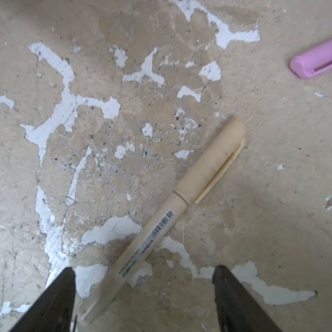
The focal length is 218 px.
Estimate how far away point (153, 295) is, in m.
0.123
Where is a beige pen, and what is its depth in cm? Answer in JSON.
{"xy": [169, 214], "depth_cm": 12.0}
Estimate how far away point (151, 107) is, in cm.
14.2
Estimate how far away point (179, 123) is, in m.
0.142
